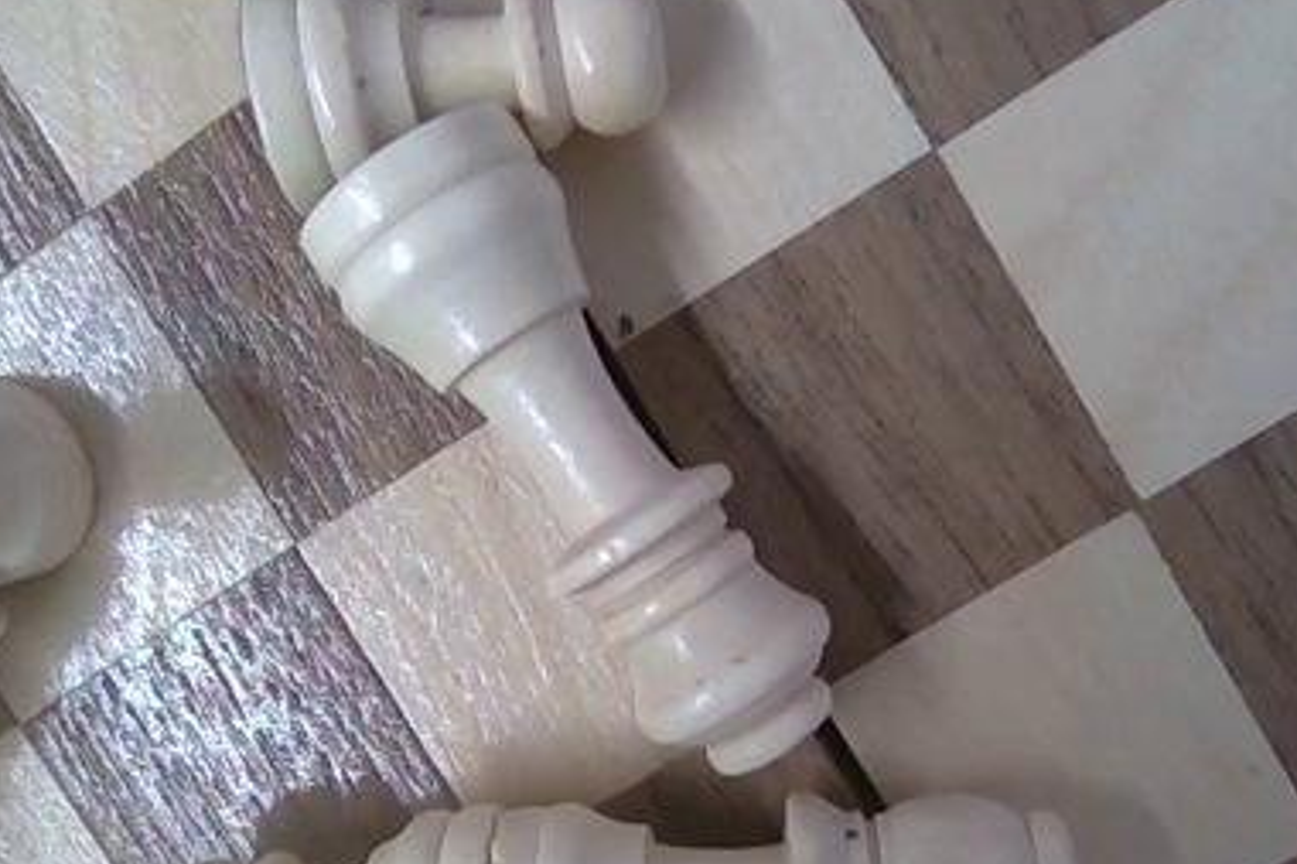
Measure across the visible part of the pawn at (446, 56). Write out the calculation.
Real size ≈ 2.8 cm
Edges: (255, 102), (653, 7)
Apparent size = √((653 − 255)² + (102 − 7)²) = 409 px
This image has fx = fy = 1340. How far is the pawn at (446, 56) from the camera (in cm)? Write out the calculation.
Depth = focal length × real size ÷ apparent size = 1340 × 2.8 ÷ 409 = 9.2 cm
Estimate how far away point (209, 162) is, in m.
0.103
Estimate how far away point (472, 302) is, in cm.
8.8
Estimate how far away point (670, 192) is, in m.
0.100
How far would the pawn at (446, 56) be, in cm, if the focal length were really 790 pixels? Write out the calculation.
Depth = focal length × real size ÷ apparent size = 790 × 2.8 ÷ 409 = 5.4 cm
